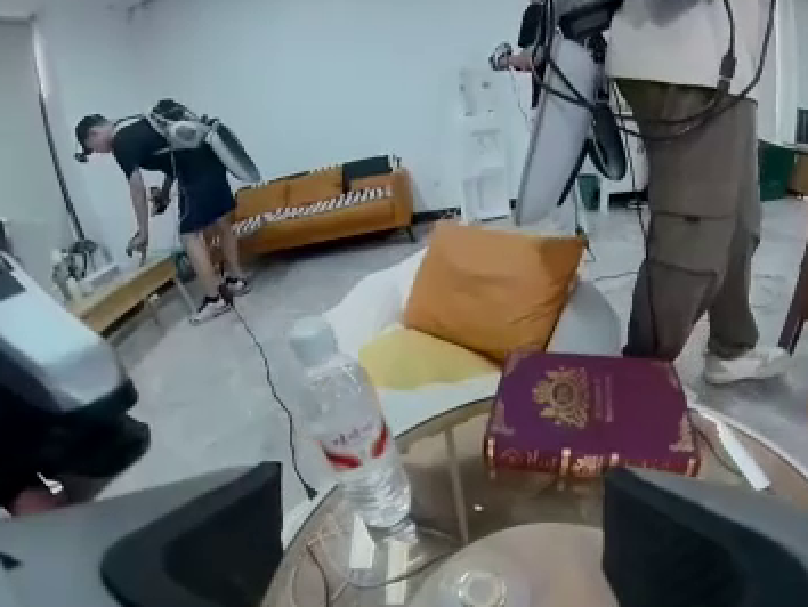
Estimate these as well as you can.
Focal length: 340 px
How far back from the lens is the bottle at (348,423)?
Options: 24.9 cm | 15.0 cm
24.9 cm
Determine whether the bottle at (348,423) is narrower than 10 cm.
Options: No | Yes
Yes
